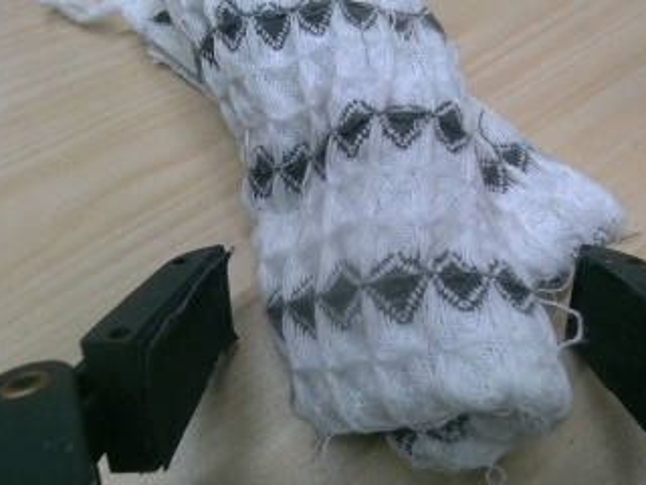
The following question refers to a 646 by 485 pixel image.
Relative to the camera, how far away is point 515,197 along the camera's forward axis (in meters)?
0.101

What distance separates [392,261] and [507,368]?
0.025m

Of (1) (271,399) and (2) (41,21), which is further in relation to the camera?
(2) (41,21)

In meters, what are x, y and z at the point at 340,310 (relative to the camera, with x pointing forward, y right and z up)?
(0.075, 0.003, -0.012)

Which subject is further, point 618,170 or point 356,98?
point 618,170

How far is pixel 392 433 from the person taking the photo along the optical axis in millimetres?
82

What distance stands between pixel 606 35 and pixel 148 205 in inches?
6.59

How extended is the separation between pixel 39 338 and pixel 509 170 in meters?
0.121

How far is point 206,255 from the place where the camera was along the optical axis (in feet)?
0.279

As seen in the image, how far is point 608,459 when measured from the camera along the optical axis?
8.8 centimetres

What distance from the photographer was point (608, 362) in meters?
0.075

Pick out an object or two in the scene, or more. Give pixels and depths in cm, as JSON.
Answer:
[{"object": "folded white cloth", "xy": [402, 251], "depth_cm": 7.4}]

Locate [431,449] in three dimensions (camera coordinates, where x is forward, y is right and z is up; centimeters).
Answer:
(7.7, 1.9, -3.7)

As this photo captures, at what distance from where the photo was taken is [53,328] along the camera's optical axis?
0.110m

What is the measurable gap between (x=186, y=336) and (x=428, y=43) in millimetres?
85

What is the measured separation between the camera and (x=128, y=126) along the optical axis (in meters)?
0.140

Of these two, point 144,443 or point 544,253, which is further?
point 544,253

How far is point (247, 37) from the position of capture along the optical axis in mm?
107
